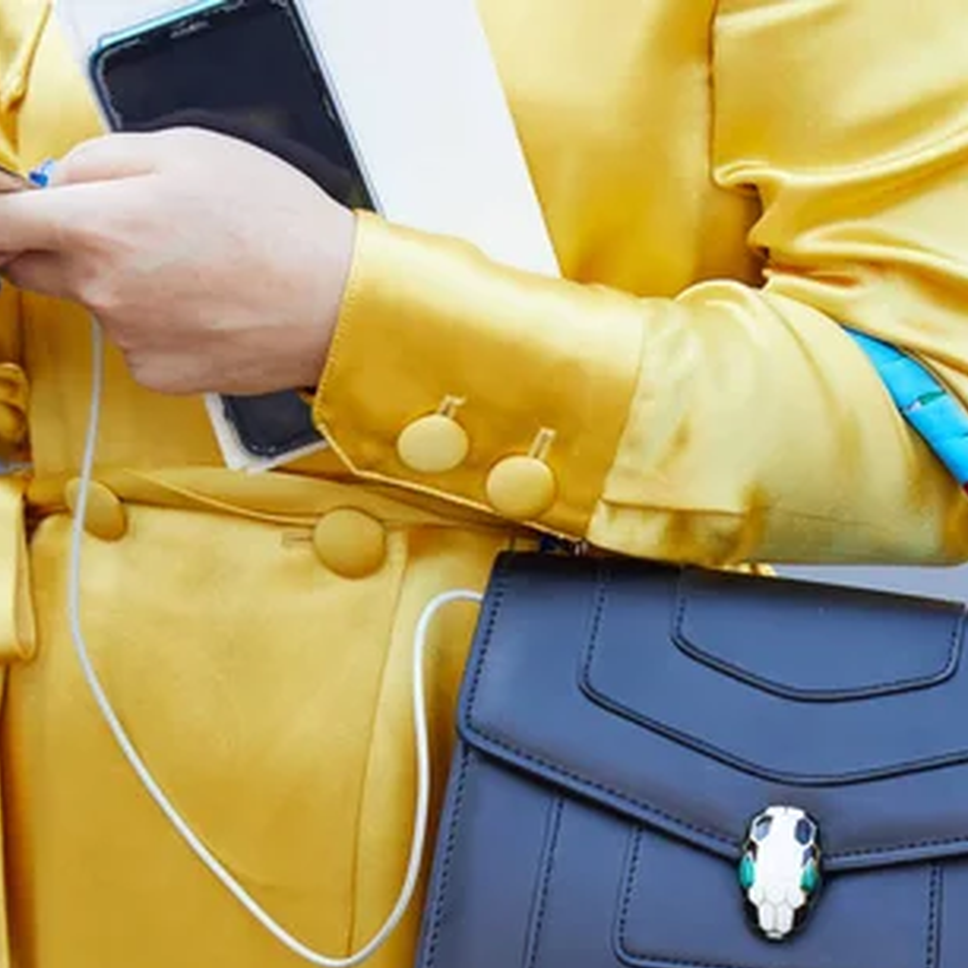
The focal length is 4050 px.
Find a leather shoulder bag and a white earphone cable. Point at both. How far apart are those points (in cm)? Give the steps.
Leather shoulder bag: pixel (795, 862), depth: about 145.8 cm
White earphone cable: pixel (159, 795), depth: about 157.4 cm
Difference across the image: about 23.9 cm
Depth difference = 157.4 - 145.8 = 11.6 cm
Distance = sqrt(difference across the image^2 + depth difference^2) = sqrt(23.9^2 + 11.6^2) = 26.6 cm
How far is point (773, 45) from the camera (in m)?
1.466
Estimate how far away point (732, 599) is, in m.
1.500
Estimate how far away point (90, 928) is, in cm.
160.6
